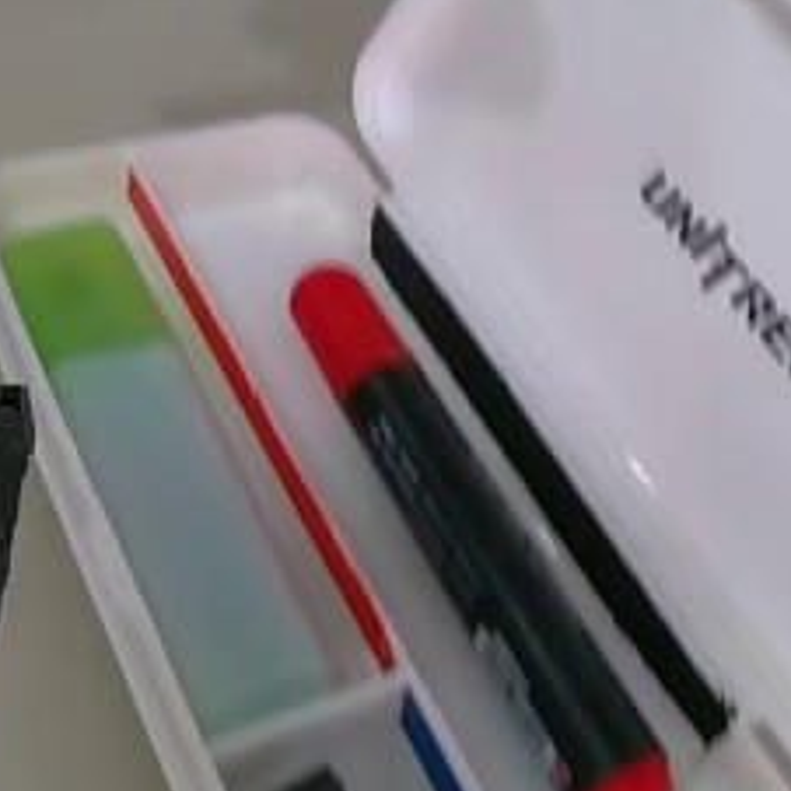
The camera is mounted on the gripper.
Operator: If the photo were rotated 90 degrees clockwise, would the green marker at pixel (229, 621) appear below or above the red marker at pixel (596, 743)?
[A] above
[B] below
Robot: A
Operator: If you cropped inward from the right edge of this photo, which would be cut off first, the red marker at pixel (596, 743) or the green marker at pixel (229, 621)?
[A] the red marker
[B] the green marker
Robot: A
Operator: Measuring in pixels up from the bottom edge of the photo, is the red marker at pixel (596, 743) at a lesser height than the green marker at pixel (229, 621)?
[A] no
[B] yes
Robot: B
